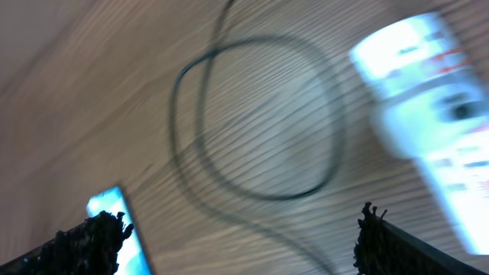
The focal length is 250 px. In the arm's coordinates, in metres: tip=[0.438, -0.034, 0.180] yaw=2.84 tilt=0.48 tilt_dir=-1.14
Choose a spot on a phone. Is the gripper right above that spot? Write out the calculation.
Phone: pixel (108, 202)
Where the gripper would land: (299, 155)
Offset right in the picture ≈ -0.278 m
Offset up in the picture ≈ -0.086 m
Picture right, in the arm's axes = (cos(yaw), sin(yaw)) = (cos(2.84), sin(2.84)) = (-0.955, 0.297)
Picture up, in the arm's axes = (-sin(yaw), cos(yaw)) = (-0.297, -0.955)
Move = offset right × picture right + offset up × picture up = -0.278 × (-0.955, 0.297) + (-0.086) × (-0.297, -0.955) = (0.291, 0.000) m
New position = tip + move = (0.438, -0.034) + (0.291, 0.000) = (0.729, -0.034) m
Distance to move = √(0.291² + 0.000²) = 0.291 m
Lined up (within 0.02 m)? 0.291 ≥ 0.02, so no
